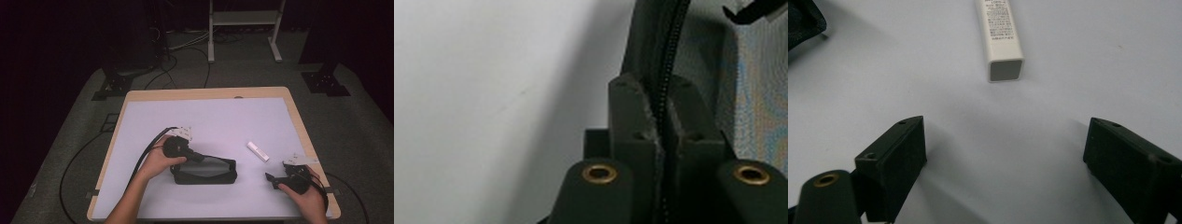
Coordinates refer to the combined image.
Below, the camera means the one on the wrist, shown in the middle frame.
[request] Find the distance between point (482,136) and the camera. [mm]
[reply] 166 millimetres
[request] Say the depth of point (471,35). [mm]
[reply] 183 millimetres
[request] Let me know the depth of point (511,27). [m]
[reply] 0.189 metres
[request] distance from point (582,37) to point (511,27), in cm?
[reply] 3.3 centimetres
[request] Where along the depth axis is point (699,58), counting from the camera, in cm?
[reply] 20.6 centimetres
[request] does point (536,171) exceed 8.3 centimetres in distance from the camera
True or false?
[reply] true
